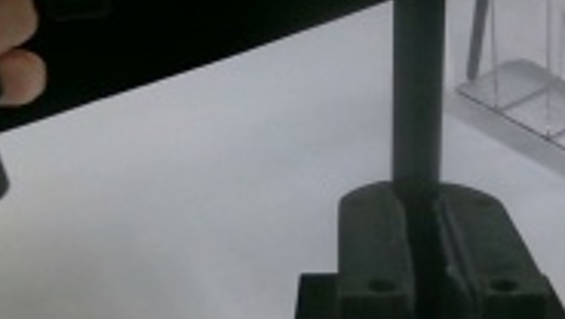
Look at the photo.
1. Tell me the distance from the camera to the spot at [259, 265]. [cm]
Maybe 31.0 cm.
2. Which one's nearer, the spot at [216, 213] or the spot at [7, 157]?
The spot at [216, 213] is in front.
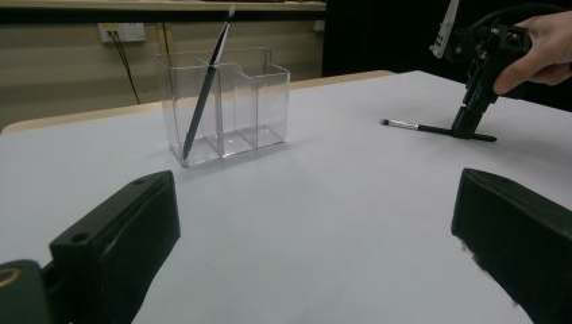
3. Tell me the distance from the camera to the spot at [95, 123]. [cm]
Maybe 37.5 cm.
4. Which one's nearer, the spot at [60, 150] or the spot at [0, 65]?
The spot at [60, 150] is in front.
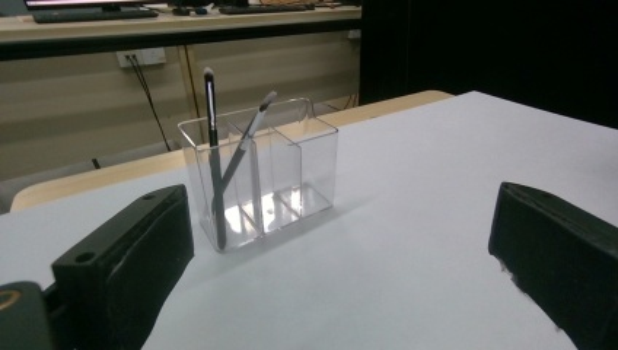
5. Tell me the distance from the camera to the spot at [172, 321]. [cm]
Maybe 21.9 cm.
6. Which one's nearer, the spot at [375, 146] or the spot at [279, 191]?
The spot at [279, 191] is in front.
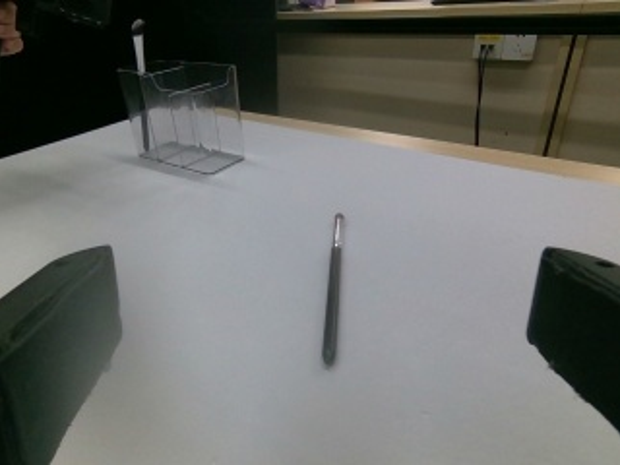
7. Tell me the distance from the camera to the spot at [316, 152]. [cm]
Maybe 47.8 cm.
8. Which one's nearer, the spot at [291, 144] or the spot at [51, 254]?
The spot at [51, 254] is in front.
